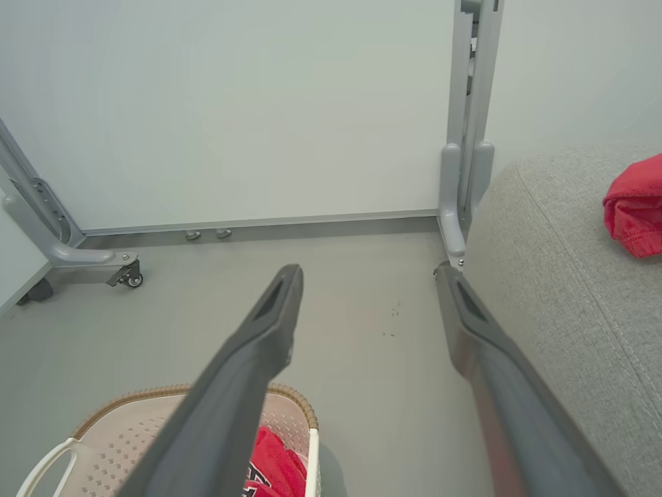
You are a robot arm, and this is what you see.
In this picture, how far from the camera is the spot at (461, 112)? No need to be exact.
That's 0.64 m.
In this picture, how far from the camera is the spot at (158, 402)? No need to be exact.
That's 0.43 m.
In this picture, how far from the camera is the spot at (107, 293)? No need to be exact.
That's 0.84 m.
